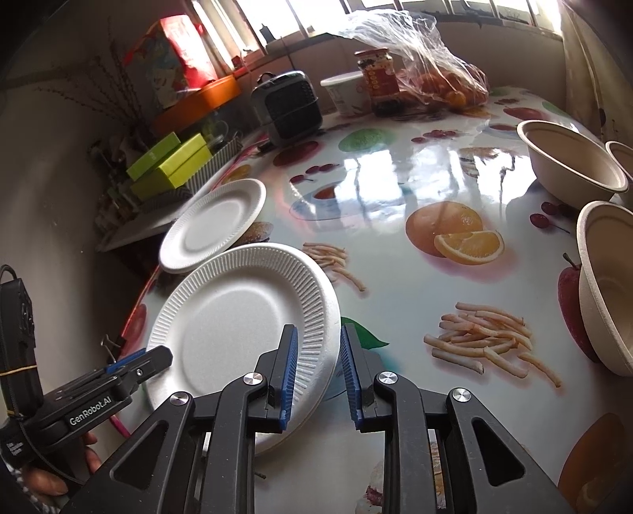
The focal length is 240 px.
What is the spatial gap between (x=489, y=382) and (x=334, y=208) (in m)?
0.199

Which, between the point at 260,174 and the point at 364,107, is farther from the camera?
the point at 364,107

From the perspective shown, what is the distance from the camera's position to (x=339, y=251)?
196 mm

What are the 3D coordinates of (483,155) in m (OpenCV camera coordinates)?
(0.192, -0.129, 0.208)

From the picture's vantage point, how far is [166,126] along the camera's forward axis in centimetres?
55.3

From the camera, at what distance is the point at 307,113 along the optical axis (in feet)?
1.258

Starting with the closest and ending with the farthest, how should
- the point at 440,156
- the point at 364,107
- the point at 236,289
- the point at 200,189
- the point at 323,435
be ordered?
the point at 323,435, the point at 236,289, the point at 440,156, the point at 364,107, the point at 200,189

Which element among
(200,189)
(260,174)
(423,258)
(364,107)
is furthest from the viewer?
(200,189)

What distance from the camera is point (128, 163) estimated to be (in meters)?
0.694

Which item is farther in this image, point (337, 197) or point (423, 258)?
point (337, 197)

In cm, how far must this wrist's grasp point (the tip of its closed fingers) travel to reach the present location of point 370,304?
4.6

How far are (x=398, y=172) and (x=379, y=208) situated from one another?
0.064m

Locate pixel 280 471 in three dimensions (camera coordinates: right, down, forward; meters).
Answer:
(-0.021, 0.117, 0.104)

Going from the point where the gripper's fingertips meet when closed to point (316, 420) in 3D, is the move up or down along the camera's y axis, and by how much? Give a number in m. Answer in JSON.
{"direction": "down", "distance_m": 0.050}

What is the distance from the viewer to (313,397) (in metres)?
0.117

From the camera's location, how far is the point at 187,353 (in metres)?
0.176

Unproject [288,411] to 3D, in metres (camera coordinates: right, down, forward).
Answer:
(-0.009, 0.049, 0.073)

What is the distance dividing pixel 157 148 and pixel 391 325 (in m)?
0.598

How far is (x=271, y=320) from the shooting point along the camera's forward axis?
170mm

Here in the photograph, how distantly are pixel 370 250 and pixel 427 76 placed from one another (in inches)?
15.44

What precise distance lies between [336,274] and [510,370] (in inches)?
5.41

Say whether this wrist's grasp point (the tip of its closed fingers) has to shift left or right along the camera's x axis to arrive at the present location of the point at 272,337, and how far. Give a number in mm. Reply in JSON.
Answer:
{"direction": "left", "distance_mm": 31}

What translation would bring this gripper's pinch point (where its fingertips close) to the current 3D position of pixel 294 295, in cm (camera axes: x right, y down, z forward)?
(-1.6, -1.8, 4.2)

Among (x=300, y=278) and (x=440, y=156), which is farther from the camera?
(x=440, y=156)

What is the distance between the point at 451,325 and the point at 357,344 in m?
0.068

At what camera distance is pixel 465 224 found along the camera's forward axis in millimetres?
164

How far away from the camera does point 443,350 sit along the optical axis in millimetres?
118
